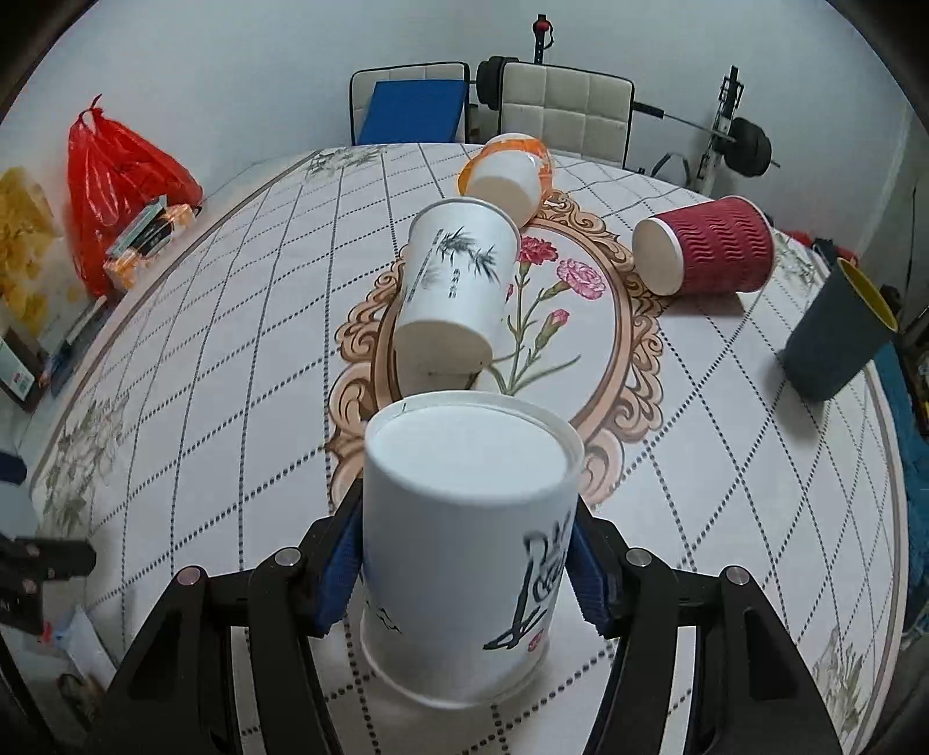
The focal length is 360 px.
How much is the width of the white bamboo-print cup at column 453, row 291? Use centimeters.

5.9 centimeters.

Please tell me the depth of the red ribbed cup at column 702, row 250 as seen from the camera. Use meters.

0.203 meters.

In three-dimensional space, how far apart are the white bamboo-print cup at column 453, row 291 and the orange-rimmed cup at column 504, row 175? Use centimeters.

15.1 centimeters.

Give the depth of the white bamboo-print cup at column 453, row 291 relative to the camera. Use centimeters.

17.4 centimeters.

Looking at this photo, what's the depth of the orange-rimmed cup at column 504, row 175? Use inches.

9.8 inches.

